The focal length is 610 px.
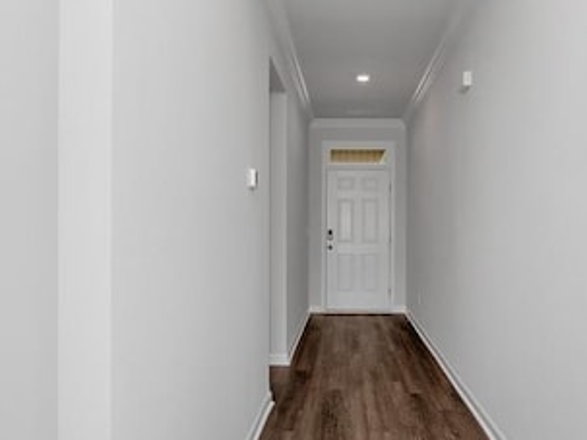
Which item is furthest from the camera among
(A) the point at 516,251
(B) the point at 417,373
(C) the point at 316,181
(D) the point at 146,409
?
(C) the point at 316,181

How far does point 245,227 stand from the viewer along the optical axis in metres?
3.07

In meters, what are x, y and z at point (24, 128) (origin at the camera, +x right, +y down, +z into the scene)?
(-0.54, -0.18, 1.31)

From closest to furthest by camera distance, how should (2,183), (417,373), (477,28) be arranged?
(2,183), (477,28), (417,373)

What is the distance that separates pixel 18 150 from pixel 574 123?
1.74 meters

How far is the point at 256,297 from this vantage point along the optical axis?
3414 mm

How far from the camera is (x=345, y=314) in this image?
8084 millimetres

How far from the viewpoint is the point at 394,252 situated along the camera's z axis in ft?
26.9

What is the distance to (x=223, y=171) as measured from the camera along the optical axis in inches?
100

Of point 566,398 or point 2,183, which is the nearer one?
point 2,183

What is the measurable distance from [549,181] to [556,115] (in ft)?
0.83

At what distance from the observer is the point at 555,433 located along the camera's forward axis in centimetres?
221

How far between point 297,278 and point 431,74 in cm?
234

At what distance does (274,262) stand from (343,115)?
348cm

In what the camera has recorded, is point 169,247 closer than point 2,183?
No

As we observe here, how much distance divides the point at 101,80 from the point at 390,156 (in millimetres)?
7121

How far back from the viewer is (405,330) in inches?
271

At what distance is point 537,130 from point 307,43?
2.79 m

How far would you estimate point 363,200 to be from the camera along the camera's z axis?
326 inches

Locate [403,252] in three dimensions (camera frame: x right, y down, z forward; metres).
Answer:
(1.49, 0.45, 8.10)

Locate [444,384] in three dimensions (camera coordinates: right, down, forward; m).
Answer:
(1.13, 1.23, 4.42)

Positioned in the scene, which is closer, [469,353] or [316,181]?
[469,353]

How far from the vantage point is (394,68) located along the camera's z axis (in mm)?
5641
